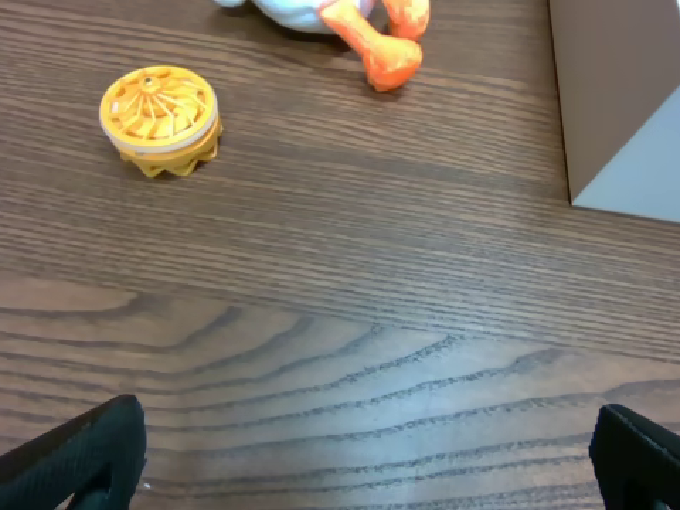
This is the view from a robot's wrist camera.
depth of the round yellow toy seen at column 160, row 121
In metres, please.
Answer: 0.202 m from the camera.
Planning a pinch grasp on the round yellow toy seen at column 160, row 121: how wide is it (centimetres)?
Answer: 5.0 cm, roughly.
